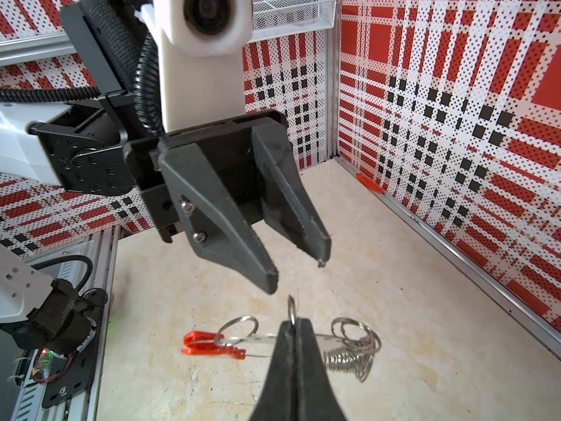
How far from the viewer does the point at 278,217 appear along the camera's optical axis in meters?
0.15

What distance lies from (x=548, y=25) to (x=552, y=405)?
1.623ft

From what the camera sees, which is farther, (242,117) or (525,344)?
(525,344)

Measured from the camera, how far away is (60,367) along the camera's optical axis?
45.8cm

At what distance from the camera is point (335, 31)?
0.64m

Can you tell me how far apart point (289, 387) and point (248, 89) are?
706 mm

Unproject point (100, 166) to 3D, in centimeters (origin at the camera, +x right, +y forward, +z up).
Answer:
(-14.6, 20.1, 3.4)

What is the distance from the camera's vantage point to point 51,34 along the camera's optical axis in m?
0.47

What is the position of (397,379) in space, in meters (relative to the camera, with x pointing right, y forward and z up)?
(0.189, 0.373, -0.253)

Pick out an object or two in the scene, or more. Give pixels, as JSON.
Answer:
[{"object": "keyring", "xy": [351, 352]}]

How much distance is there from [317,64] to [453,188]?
0.49 meters

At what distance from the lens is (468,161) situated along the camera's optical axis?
44.9 centimetres

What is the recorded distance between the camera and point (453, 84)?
16.55 inches

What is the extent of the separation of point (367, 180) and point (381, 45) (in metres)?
0.35

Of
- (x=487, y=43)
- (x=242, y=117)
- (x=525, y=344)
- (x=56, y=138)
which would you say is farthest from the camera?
(x=525, y=344)

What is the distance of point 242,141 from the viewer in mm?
141

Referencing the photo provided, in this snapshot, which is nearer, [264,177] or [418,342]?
[264,177]

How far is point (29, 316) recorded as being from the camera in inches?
14.69
